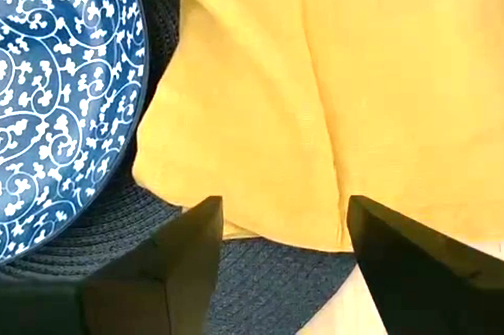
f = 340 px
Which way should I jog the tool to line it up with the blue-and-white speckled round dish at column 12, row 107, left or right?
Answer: left
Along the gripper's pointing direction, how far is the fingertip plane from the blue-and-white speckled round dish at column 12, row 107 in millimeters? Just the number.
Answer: 94
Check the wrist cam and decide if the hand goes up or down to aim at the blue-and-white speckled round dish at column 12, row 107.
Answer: up
